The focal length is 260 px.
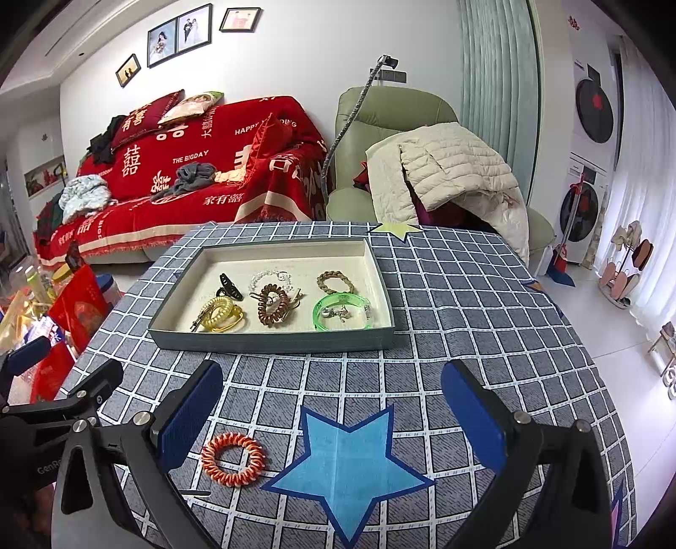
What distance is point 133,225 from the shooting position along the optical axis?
1141 millimetres

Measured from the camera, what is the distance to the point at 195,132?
139.7 centimetres

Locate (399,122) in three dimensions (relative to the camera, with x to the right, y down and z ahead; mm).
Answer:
(367, -896, 1159)

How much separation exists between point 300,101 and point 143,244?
1.381 meters

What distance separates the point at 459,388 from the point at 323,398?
0.177 metres

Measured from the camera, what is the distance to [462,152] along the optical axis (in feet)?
2.152

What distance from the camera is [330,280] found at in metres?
0.387

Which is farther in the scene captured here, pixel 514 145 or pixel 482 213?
pixel 514 145

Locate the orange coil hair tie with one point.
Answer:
(233, 459)

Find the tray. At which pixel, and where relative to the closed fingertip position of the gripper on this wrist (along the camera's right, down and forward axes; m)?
[270,340], offset (-0.065, 0.018, 0.135)

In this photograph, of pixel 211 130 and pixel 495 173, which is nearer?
pixel 495 173

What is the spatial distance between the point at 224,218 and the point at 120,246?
2.611ft

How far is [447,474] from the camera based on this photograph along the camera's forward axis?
16.2cm

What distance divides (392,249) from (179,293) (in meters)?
0.371

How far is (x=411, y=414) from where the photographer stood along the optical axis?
0.216 m

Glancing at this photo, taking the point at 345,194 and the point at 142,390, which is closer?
the point at 142,390

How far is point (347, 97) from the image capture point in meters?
1.105

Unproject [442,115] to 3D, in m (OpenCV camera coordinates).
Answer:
(0.642, -0.994, 1.143)

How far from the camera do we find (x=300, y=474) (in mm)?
173

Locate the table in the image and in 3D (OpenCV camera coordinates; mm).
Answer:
(486, 321), at (213, 45, 308)
